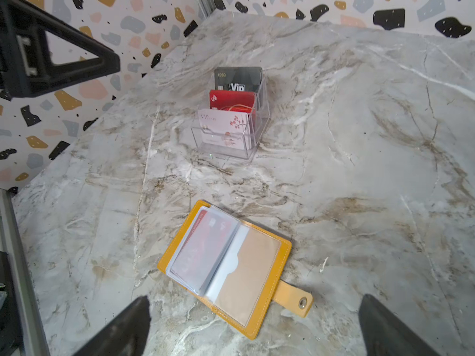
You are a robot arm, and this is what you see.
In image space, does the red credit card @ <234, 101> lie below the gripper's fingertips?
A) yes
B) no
B) no
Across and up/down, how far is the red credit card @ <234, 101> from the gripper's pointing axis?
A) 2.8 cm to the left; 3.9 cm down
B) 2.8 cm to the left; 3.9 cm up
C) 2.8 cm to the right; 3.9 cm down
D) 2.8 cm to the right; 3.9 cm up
B) 2.8 cm to the left; 3.9 cm up
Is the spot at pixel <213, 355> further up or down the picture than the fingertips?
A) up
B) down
B) down
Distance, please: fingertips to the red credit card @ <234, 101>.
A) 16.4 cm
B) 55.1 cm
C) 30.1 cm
C) 30.1 cm
